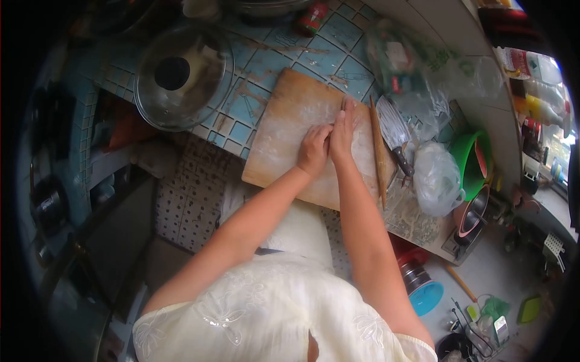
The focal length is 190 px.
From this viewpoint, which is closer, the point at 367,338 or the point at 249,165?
the point at 367,338

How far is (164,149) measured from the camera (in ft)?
2.989

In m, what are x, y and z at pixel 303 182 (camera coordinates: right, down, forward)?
(0.006, -0.010, 0.395)

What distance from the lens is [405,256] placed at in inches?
49.59

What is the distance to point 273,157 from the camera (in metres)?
0.444

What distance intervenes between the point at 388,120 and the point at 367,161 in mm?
131

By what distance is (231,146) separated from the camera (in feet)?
1.448

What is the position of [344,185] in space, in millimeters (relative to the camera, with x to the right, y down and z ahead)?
(88, -3, 371)

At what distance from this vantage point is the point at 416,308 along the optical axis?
1094mm

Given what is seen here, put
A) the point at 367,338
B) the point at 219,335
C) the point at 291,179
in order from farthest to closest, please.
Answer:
the point at 291,179 → the point at 367,338 → the point at 219,335

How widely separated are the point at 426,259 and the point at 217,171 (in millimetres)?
1818

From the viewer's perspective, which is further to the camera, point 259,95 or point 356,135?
point 356,135

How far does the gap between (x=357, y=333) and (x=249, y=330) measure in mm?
127

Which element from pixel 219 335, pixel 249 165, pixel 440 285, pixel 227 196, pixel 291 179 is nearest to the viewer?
pixel 219 335

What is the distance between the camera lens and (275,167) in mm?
452

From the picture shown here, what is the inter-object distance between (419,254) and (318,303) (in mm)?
1483

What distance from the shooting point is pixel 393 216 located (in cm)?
61.6

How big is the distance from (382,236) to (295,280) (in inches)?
7.40

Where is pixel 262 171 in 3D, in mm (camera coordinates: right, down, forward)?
(-93, -38, 451)

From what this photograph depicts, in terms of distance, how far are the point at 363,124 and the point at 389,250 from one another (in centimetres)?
31.2

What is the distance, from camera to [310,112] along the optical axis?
41.1 centimetres

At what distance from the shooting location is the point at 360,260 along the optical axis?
30.2 centimetres
